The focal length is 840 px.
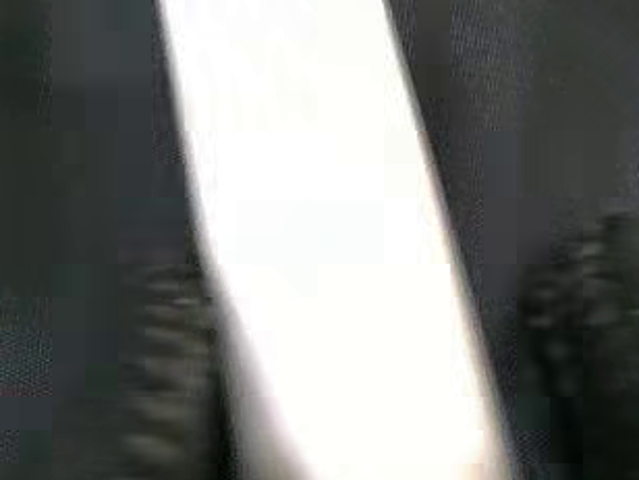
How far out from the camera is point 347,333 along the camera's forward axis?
8.4 centimetres

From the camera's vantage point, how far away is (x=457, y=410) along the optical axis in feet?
0.274

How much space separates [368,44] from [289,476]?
2.06 inches

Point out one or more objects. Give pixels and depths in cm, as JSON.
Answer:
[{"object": "white leg", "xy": [318, 252], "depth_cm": 8.9}]

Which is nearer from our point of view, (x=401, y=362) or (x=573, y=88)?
(x=401, y=362)

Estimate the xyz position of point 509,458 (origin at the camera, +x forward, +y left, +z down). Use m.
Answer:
(0.084, -0.019, 0.022)

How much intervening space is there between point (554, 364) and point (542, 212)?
19mm

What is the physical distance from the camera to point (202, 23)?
10.2 centimetres

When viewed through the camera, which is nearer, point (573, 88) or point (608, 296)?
point (608, 296)

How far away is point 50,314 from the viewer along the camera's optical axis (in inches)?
3.67

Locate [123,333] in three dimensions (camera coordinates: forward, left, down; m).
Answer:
(0.086, 0.020, 0.009)

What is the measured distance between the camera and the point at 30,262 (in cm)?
9.7

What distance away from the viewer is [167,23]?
10.5cm

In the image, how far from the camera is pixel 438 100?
10.4cm

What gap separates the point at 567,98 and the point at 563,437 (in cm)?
4.4

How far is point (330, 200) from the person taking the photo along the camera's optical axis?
0.091 meters

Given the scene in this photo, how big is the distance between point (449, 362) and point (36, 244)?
4.9cm
